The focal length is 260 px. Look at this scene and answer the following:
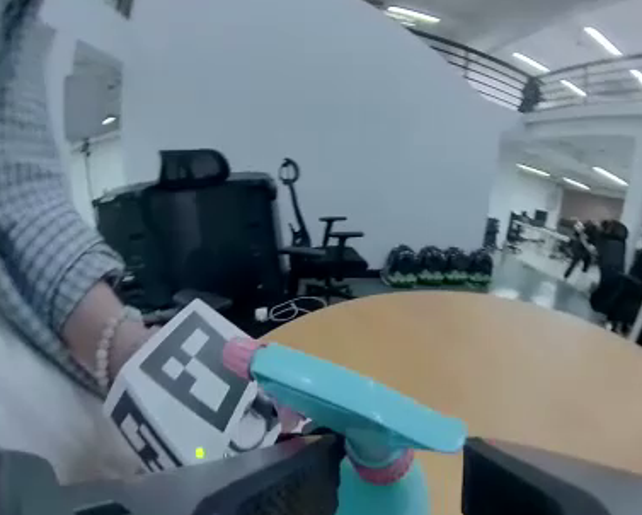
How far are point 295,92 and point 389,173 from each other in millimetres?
1220

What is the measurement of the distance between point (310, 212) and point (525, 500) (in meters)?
2.680

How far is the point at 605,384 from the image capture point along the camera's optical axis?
0.241 m

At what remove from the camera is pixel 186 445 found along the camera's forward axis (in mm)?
96

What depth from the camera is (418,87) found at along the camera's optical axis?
256.7 cm

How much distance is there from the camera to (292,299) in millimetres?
1374

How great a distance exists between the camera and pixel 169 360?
12.1 centimetres

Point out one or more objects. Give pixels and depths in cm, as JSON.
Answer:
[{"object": "black office chair", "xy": [208, 236], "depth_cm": 145.0}]

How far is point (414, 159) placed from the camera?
8.956 ft

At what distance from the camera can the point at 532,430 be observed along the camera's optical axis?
0.204m

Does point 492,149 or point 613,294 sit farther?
point 492,149

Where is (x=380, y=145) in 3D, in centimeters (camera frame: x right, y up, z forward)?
(57.4, 119.0, 263.6)

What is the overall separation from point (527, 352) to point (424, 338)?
0.216 meters

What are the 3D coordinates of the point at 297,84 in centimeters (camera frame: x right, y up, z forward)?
(-29.2, 163.9, 236.8)

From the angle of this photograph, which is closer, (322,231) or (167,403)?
(167,403)

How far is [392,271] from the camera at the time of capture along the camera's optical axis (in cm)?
285.1

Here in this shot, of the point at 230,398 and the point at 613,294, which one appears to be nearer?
the point at 230,398

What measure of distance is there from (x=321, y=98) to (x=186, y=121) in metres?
1.237
